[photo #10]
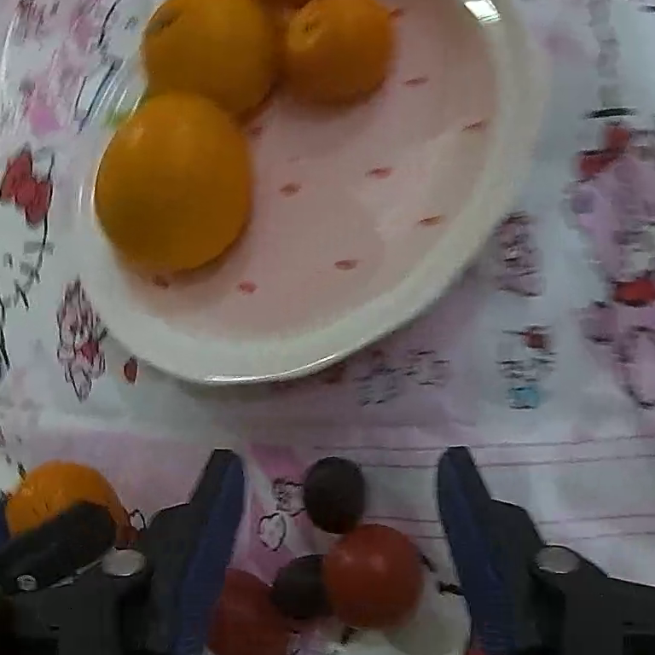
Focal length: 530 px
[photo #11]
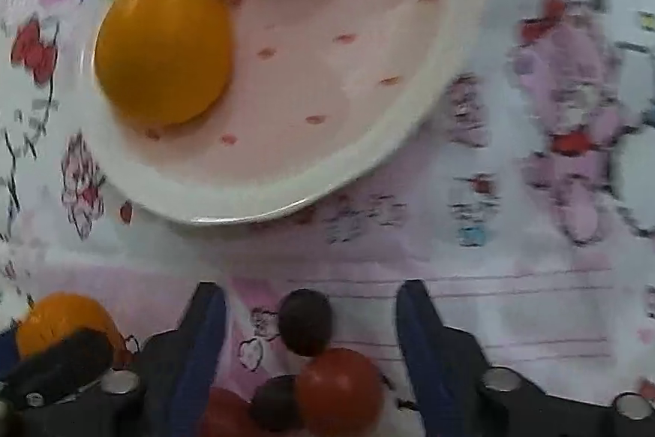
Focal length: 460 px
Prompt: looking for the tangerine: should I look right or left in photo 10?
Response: Left

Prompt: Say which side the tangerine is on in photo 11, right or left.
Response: Left

